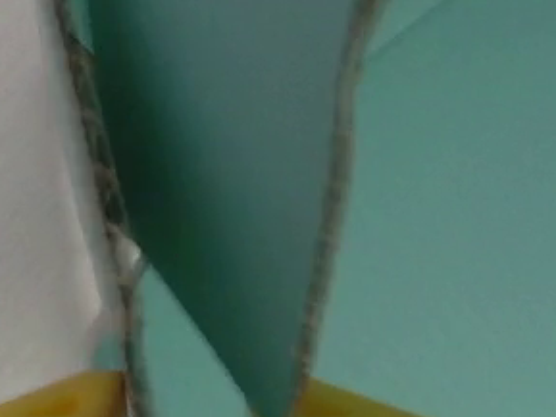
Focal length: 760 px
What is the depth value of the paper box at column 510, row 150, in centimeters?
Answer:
~17.1 centimeters
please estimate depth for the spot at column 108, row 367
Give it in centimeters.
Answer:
~15.8 centimeters
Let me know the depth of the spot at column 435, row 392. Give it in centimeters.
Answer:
~16.6 centimeters
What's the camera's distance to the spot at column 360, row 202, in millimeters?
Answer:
~163 millimeters
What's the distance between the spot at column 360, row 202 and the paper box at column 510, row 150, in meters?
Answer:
~0.035 meters
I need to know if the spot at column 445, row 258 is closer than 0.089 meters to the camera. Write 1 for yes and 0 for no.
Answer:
0
